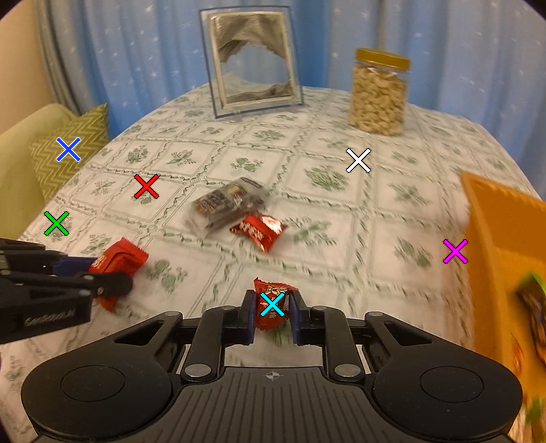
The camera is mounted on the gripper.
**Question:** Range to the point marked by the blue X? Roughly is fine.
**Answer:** 67 cm

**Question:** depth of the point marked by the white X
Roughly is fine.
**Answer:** 31 cm

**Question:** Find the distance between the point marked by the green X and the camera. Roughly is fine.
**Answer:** 26 cm

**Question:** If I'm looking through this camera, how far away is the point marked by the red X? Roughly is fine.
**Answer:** 30 cm

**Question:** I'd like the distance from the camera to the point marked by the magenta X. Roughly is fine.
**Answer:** 20 cm

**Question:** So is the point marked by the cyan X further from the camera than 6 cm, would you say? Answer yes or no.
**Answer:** yes

